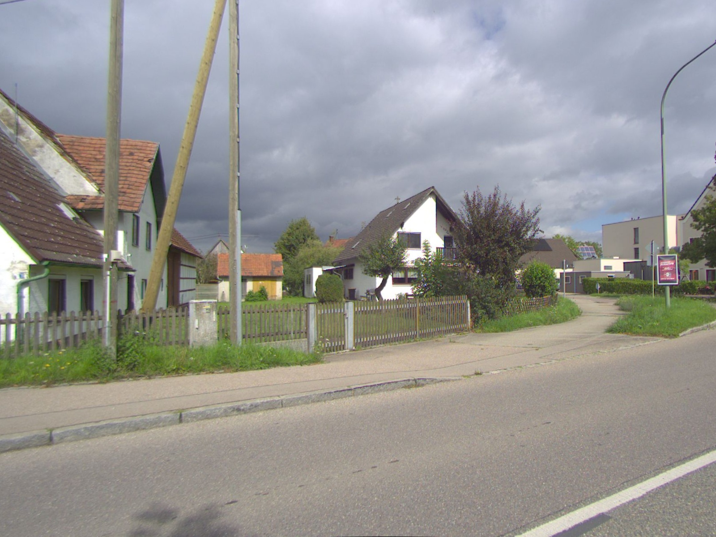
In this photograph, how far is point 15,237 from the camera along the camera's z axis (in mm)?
10137

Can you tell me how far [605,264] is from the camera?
62186 millimetres

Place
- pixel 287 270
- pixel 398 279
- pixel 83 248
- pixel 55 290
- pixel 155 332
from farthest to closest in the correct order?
pixel 287 270 > pixel 398 279 > pixel 83 248 > pixel 55 290 > pixel 155 332

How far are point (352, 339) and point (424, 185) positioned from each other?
88.2 feet

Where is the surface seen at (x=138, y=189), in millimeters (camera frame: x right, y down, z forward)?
(-8480, -2970, 17820)

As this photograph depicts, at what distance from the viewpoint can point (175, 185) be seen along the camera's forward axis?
9141 mm

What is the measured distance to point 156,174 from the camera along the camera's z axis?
70.5 feet

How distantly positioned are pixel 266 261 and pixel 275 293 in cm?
329

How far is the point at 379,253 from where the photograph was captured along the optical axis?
19892 mm

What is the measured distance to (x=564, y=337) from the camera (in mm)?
10692

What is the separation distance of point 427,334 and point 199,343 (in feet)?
22.6

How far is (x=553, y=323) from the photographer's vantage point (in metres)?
15.0

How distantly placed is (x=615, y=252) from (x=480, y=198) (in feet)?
207

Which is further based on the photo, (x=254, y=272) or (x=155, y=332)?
(x=254, y=272)

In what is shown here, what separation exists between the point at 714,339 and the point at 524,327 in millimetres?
5059

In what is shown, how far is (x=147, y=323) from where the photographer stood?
311 inches

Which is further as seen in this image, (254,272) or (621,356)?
(254,272)

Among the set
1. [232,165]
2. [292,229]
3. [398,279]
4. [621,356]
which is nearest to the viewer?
[621,356]

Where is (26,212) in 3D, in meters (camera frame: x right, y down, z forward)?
(-8.45, -1.38, 11.89)

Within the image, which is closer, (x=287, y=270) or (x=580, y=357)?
(x=580, y=357)

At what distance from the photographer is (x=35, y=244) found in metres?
10.6

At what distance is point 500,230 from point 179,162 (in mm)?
11529

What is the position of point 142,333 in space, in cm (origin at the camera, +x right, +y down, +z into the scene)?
(-372, 109, 793)
